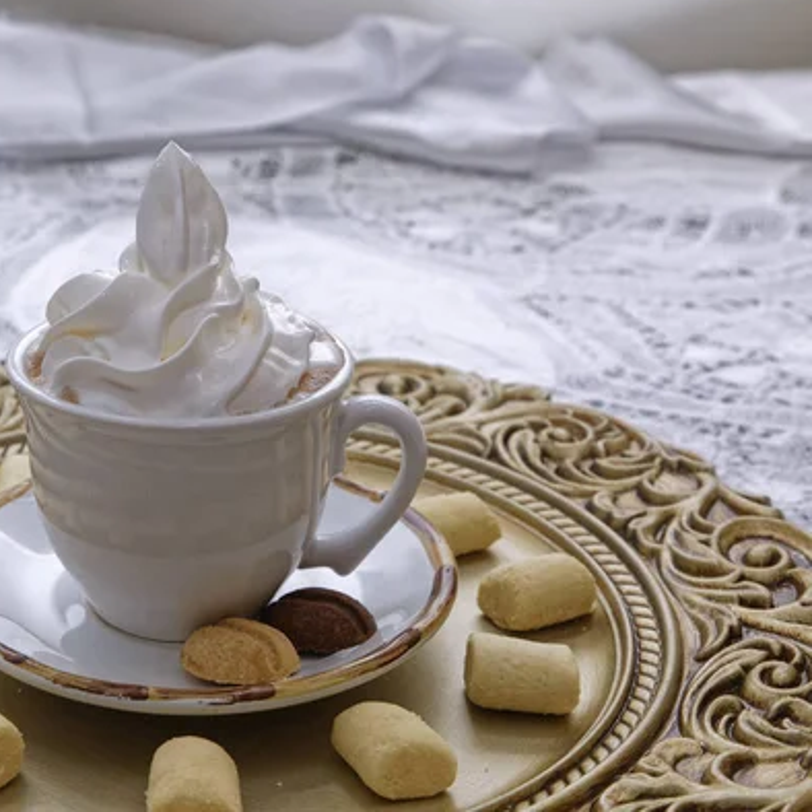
Input: What is the depth value of the white saucer? I need it in centimetres. No need to be exact. Use a full sentence.
Output: Measured from the camera, the white saucer is 62 cm away.
Input: Can you estimate how wide the whipped cream swirl actually is? I need it in centimetres. No need to be exact. Use a full sentence.
Output: The real width of the whipped cream swirl is roughly 6 cm.
Input: Give me the depth of the round chocolate biscuit. I need it in centimetres. No need to be exact. Use a full sentence.
Output: Seen from the camera, the round chocolate biscuit lies at a depth of 62 cm.
Input: Quick question, how long is the white ceramic cup? I need it in centimetres. No need to be exact. Use a full sentence.
Output: At full length, the white ceramic cup measures close to 10 cm.
Input: I'm curious how long the almond shaped cookie at x=240, y=654 is. I need it in centimetres. No need to be exact. Use a full sentence.
Output: Based on the photo, the length of the almond shaped cookie at x=240, y=654 is estimated at 3 cm.
